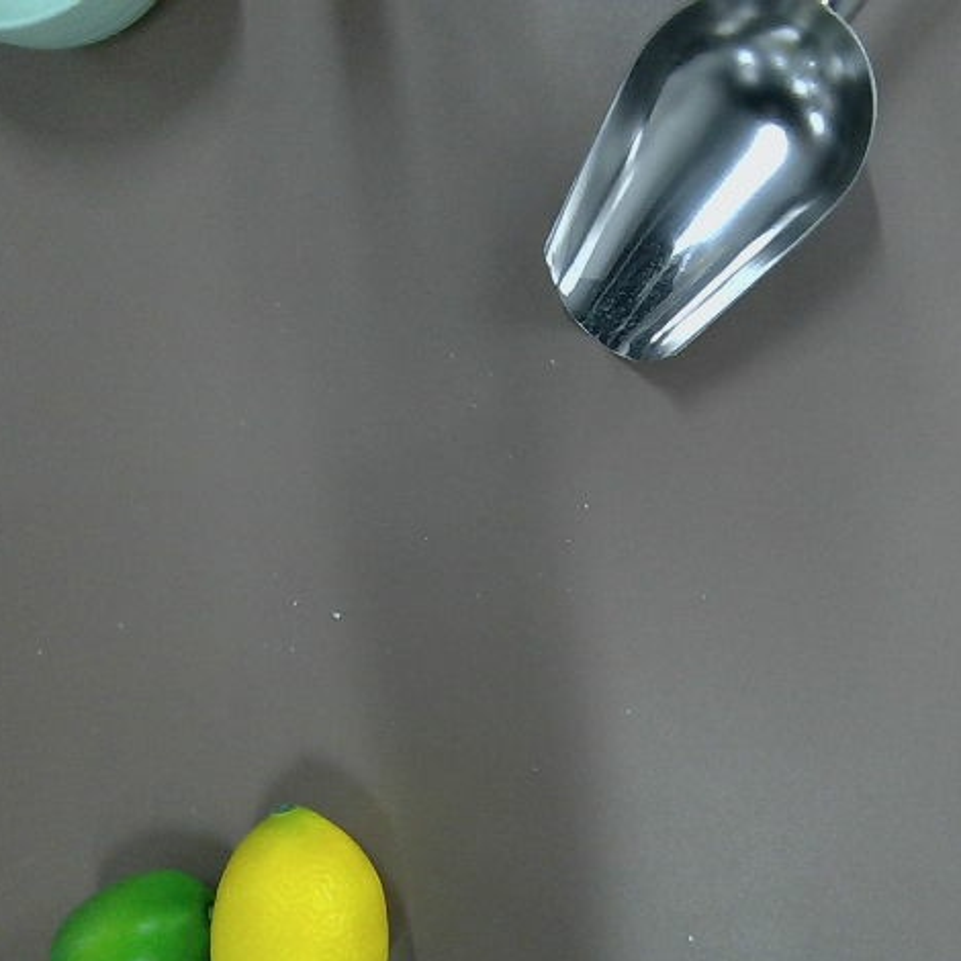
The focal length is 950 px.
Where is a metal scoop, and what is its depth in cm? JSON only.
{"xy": [716, 185], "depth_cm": 37.6}
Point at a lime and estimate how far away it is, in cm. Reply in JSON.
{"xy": [133, 933], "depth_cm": 36.9}
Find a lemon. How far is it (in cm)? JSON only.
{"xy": [301, 896], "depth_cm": 35.4}
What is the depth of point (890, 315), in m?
0.391
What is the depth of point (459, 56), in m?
0.416
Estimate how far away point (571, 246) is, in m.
0.388
